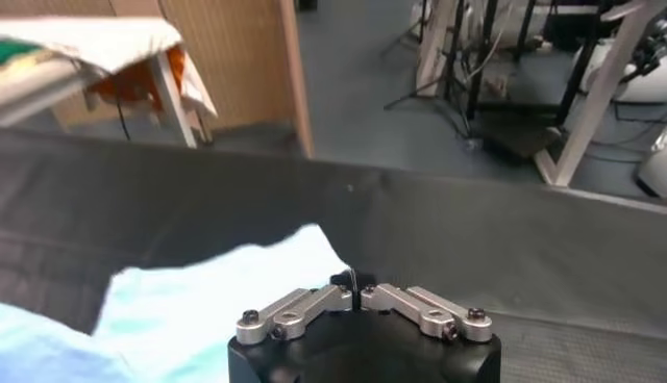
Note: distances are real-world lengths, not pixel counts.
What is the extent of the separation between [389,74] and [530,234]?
2661mm

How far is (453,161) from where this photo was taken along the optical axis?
175.3 centimetres

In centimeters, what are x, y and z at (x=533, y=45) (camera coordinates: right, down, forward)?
(174.2, -134.6, 301.0)

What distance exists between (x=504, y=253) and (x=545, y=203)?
76 mm

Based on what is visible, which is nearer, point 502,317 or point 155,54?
point 502,317

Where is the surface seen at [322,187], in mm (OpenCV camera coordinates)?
(-13, -9, 334)

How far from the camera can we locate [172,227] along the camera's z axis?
0.309 m

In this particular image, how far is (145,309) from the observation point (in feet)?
0.790

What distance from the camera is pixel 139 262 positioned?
0.909 feet

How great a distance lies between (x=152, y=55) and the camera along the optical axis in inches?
35.86

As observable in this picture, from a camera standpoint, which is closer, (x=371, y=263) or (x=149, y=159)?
(x=371, y=263)

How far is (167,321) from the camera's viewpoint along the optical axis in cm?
23.4

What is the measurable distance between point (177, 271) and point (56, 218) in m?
0.166

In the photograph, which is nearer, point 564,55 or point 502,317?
point 502,317

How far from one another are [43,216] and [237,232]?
205mm

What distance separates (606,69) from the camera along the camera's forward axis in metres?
1.199

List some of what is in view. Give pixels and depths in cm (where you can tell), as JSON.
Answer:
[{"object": "fabric", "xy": [352, 281]}, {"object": "shirt", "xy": [210, 301], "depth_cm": 24.3}]

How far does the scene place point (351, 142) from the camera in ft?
6.506
